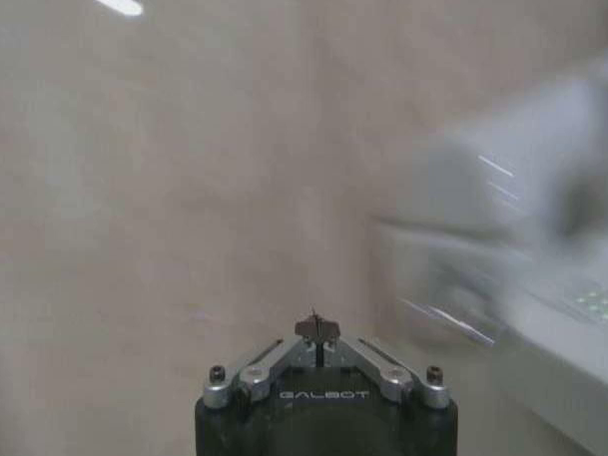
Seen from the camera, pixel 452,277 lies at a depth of 28.7 centimeters.
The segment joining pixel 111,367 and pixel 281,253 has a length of 20.5 centimeters.
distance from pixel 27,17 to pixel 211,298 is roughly 27.5 centimeters
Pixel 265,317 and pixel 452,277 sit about 20.8 centimeters from each other.
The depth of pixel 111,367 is 34.1 centimeters.
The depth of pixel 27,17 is 30.9 centimeters.
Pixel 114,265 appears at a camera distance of 34.1 centimeters.
